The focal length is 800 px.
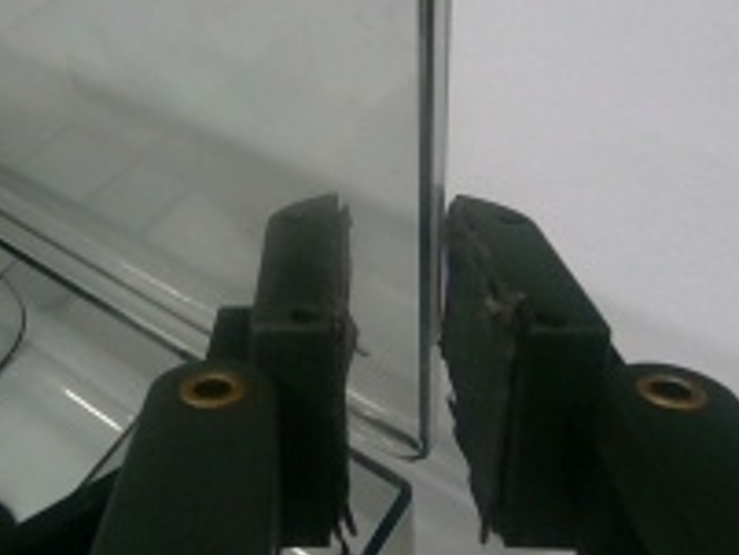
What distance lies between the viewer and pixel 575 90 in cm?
25.6

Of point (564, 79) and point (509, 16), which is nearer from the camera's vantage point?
point (564, 79)

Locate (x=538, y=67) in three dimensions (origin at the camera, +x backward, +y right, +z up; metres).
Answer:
(-0.264, 0.055, 0.069)

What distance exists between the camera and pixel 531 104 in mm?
254

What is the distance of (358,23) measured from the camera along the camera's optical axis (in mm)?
80

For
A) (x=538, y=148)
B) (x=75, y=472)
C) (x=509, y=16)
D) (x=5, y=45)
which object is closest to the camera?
(x=5, y=45)

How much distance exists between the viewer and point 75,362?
0.679 ft

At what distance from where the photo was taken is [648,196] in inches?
8.99

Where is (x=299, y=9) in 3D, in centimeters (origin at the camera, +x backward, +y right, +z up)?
(-8.3, -0.7, 2.9)

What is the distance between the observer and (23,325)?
0.21m

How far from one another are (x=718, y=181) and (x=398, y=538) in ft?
0.49

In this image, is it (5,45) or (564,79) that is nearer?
(5,45)

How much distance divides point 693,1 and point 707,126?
62 mm

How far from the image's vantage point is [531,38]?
0.893ft

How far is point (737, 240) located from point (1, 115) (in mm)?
188

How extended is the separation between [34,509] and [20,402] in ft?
0.10

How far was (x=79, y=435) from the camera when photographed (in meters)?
0.20

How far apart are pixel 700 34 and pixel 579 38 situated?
0.04 meters

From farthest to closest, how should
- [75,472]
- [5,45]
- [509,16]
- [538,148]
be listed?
[509,16], [538,148], [75,472], [5,45]

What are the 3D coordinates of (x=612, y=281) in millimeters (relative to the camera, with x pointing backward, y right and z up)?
(-212, 62, -1)

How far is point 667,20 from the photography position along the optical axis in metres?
0.27

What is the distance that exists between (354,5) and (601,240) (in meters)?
0.16
